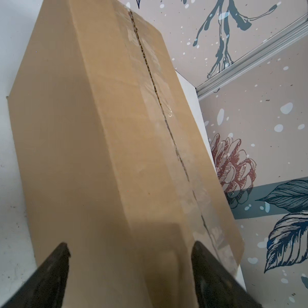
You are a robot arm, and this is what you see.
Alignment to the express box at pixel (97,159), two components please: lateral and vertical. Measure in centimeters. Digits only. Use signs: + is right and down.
(-1.6, -4.3)
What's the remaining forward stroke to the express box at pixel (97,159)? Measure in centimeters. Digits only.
1.7
